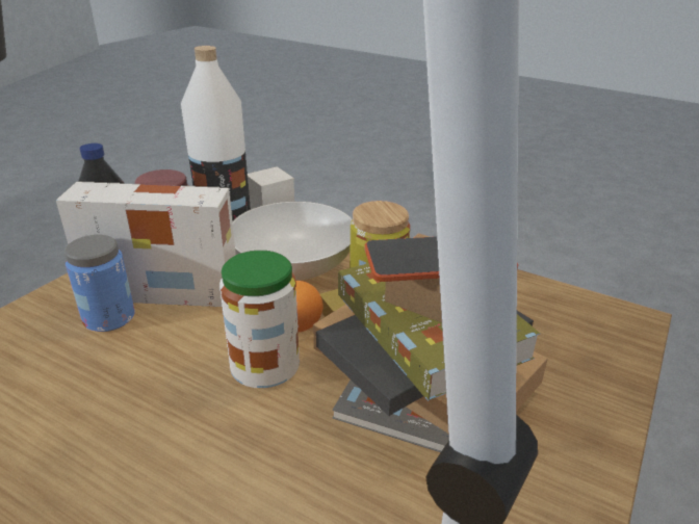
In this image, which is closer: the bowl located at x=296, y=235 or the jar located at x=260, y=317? the jar
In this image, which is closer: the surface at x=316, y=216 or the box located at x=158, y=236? the box located at x=158, y=236
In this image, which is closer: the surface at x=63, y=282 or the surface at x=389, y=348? the surface at x=389, y=348
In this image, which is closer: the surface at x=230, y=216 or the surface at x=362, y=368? the surface at x=362, y=368
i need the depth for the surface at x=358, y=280 69.5 centimeters
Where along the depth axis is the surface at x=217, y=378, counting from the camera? 71.2 centimeters
